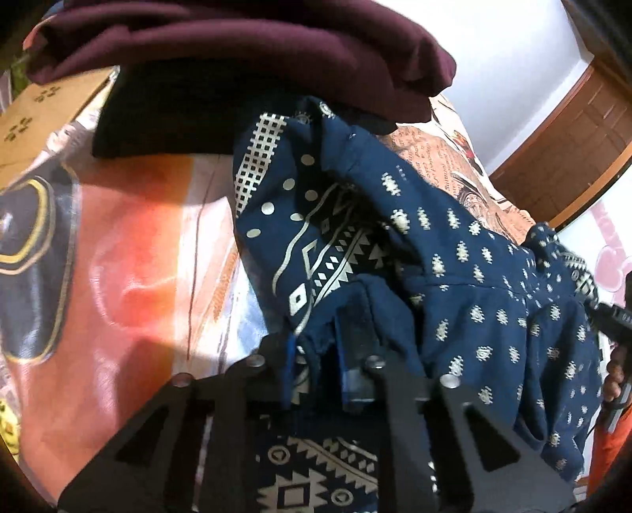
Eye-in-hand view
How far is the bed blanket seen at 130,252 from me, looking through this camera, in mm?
Around 99 millimeters.
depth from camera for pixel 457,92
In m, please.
Around 1.126 meters.
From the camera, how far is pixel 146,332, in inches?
Around 3.5 inches.
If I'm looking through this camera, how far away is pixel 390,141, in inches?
Around 8.4 inches.
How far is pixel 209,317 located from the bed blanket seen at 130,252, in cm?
Around 5.5 centimeters.
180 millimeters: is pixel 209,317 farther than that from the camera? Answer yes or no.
No.
